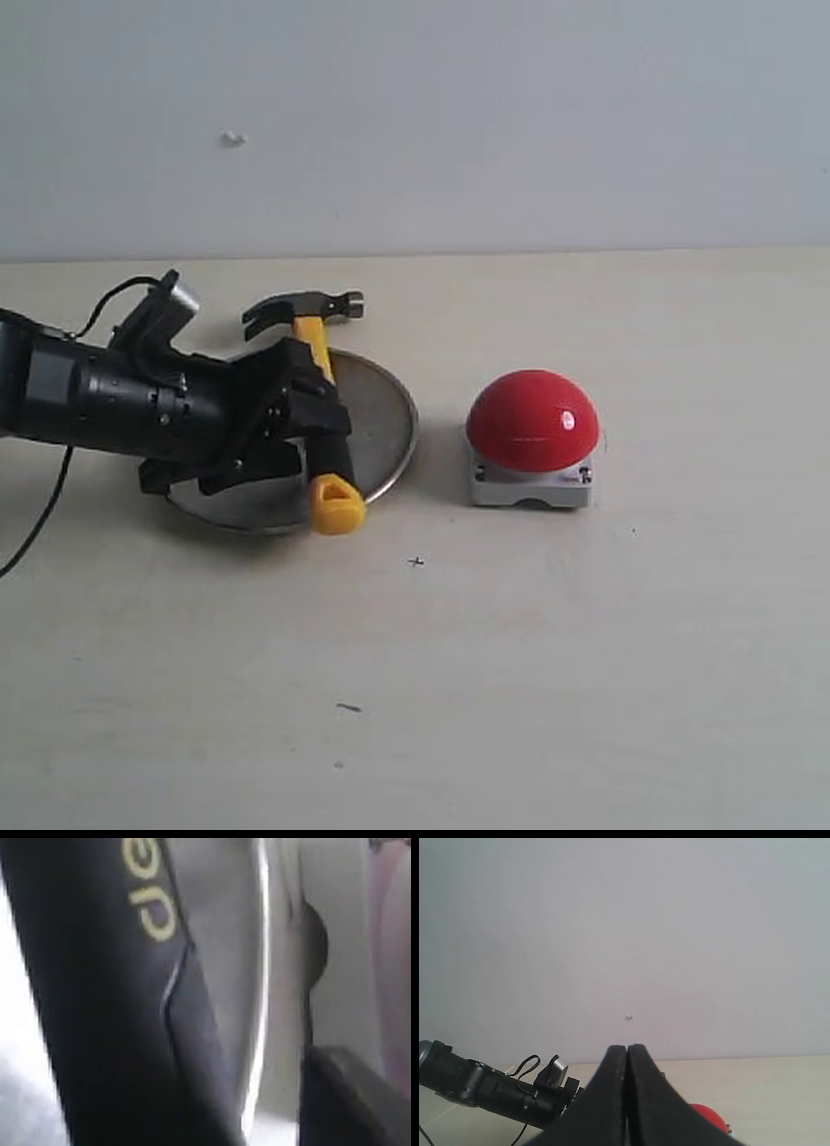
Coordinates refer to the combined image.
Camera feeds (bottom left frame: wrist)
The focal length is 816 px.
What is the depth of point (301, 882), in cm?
23.0
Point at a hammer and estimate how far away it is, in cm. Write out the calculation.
Position in the image: (107, 892)
Edge pixels: (23, 945), (180, 904)
Apparent span = √((180 − 23)² + (945 − 904)²) = 162 px
True span ≈ 2.0 cm
Distance from the camera = focal length × true span / apparent span = 816 × 2.0 / 162 = 10.1 cm
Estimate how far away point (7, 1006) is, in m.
0.150
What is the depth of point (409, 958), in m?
0.203
